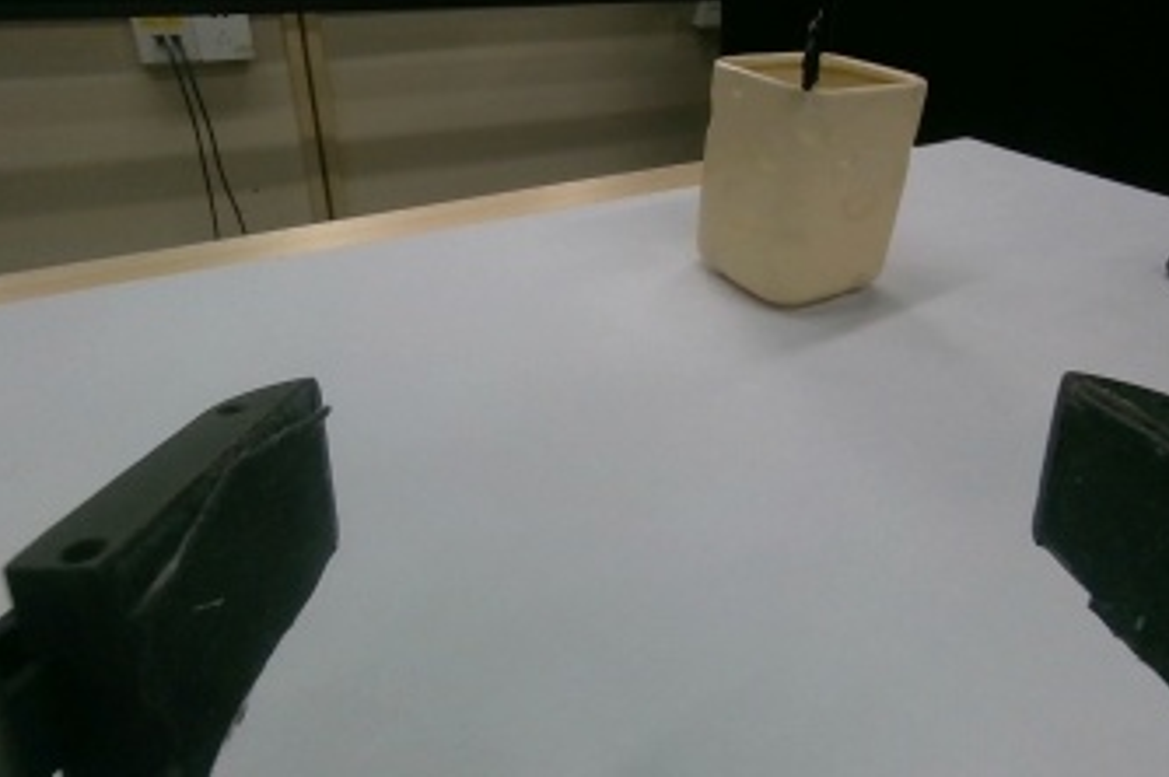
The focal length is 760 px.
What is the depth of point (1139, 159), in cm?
94.8
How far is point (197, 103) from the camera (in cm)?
128.3
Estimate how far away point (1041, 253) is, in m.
0.464
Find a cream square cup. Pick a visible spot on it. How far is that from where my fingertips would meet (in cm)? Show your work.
Where the fingertips would meet: pixel (674, 407), depth ≈ 11.4 cm
Cream square cup: pixel (806, 148), depth ≈ 33.6 cm
Ahead = object depth − fingertip depth = 33.6 − 11.4 = 22.2 cm
Right of the fingertips ≈ 7.7 cm
Down from the fingertips ≈ -10.0 cm
Total distance = √(ahead² + right² + down²) = √(22.2² + 7.7² + (-10.0)²) = 25.5 cm
